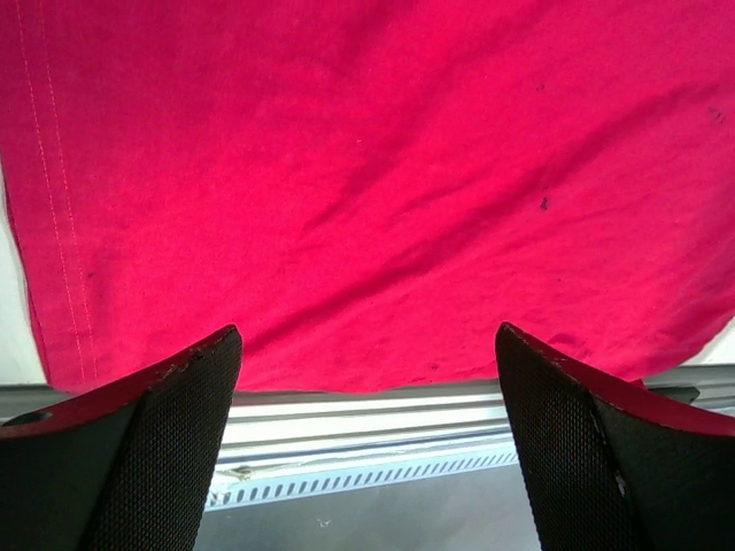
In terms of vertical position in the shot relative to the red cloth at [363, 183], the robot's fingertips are further down.
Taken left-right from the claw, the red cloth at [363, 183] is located 0.2 centimetres left.
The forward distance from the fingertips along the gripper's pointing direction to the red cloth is 10.7 centimetres.
